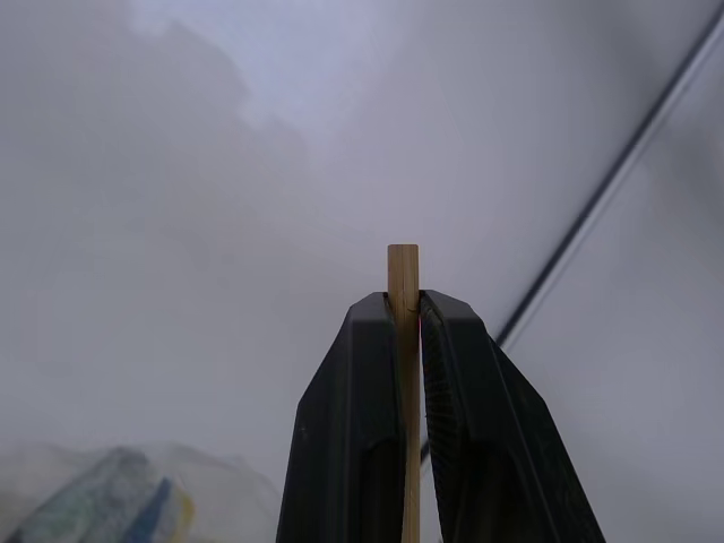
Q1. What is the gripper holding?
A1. A thin wooden stick

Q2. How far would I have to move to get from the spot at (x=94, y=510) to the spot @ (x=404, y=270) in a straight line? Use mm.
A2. ~451 millimetres.

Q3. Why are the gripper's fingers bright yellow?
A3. The gripper's fingers are actually black, not bright yellow.

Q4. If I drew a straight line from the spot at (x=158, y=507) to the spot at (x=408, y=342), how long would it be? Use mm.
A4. ~496 millimetres.

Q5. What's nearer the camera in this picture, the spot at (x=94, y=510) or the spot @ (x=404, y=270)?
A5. The spot @ (x=404, y=270).

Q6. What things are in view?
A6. Black gripper fingers, a thin wooden stick, a whitish surface with a dark line, a blurry clear plastic-like item with blue and yellow

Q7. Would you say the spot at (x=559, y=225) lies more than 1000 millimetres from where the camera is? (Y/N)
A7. N.

